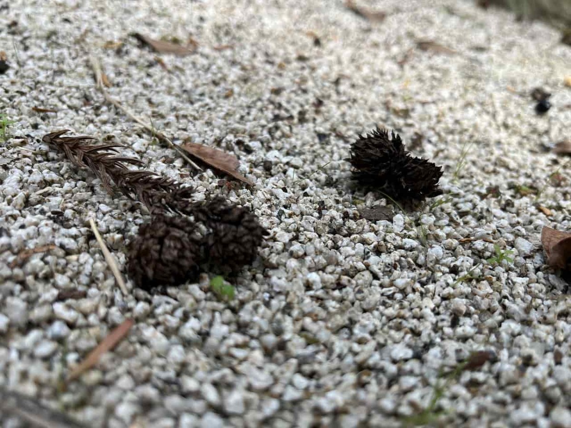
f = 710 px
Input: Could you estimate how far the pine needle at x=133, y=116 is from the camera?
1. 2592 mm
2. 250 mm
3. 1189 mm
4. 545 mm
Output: 2
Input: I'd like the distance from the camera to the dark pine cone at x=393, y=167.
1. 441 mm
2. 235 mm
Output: 2
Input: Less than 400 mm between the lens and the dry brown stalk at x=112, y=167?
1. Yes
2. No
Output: 1
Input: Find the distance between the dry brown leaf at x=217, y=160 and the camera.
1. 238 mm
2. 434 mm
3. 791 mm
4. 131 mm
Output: 1
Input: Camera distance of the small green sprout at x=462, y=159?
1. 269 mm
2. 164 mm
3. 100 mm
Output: 1
